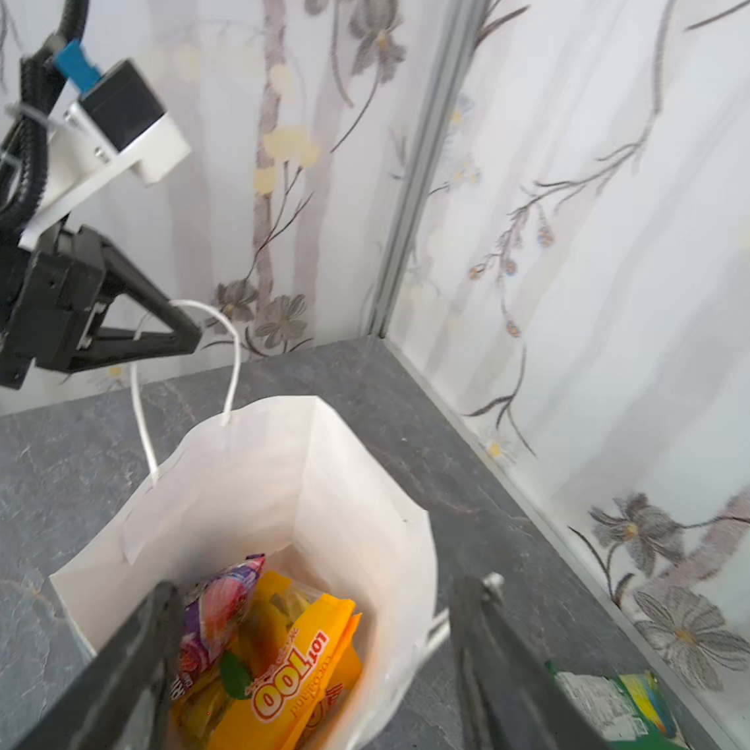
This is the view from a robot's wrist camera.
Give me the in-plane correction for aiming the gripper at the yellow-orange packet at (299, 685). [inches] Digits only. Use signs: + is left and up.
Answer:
[0.3, -10.1]
